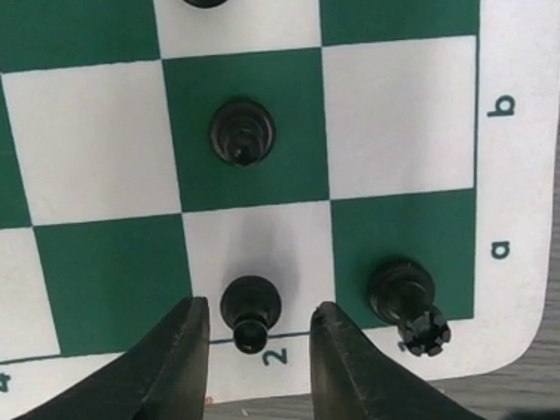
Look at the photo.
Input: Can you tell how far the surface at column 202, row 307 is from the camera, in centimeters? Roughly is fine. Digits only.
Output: 14
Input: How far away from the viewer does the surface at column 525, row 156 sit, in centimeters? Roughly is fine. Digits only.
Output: 16
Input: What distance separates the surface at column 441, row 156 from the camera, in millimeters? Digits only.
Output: 161
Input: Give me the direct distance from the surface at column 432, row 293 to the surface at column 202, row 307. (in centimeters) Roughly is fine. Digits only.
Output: 6
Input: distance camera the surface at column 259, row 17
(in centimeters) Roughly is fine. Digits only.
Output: 15
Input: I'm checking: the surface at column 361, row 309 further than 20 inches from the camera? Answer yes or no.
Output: No
